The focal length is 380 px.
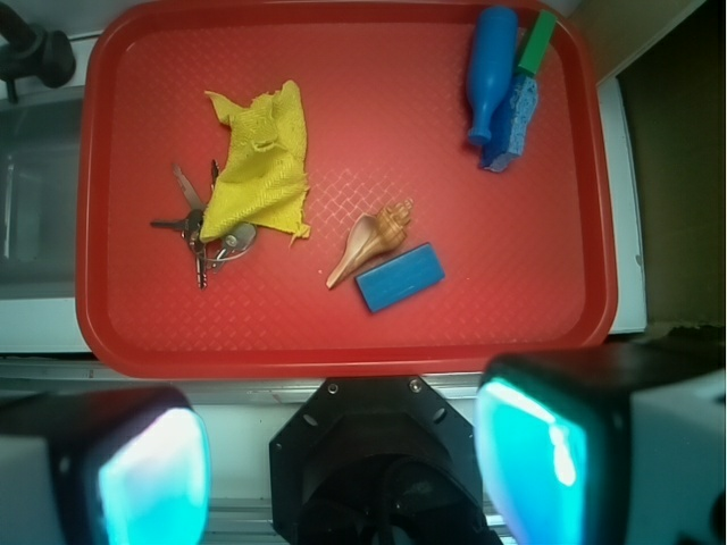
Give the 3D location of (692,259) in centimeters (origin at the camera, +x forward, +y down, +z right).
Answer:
(25.7, -1.4, 25.9)

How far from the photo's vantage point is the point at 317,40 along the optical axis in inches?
11.57

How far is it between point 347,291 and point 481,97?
0.581ft

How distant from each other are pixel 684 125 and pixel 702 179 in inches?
1.74

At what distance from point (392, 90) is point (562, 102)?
144 mm

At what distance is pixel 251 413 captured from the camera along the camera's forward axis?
282 millimetres

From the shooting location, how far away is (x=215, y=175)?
11.12 inches

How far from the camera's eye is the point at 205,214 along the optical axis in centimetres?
28.1

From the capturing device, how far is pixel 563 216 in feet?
0.959

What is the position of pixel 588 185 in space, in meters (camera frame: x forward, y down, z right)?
(0.288, -0.074, 0.194)

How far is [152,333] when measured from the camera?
27.8cm

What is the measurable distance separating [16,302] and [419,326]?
32.9 centimetres

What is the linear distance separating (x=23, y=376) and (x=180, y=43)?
301mm

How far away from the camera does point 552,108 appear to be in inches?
11.73

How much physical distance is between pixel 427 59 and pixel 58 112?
0.312m

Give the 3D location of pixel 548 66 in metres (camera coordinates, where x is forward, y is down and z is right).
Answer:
(0.300, -0.179, 0.171)

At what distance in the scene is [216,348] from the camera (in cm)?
27.8

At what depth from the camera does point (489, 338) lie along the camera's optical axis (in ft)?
0.930
